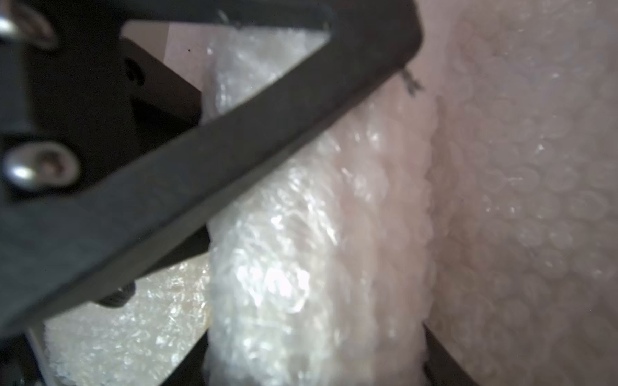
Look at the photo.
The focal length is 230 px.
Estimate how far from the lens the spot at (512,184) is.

It's about 9 cm away.

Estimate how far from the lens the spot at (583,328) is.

It's about 8 cm away.

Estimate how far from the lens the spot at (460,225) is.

It's about 10 cm away.

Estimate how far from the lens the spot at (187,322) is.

It's about 16 cm away.

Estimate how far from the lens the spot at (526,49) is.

It's about 10 cm away.

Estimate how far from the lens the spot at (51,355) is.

It's about 22 cm away.

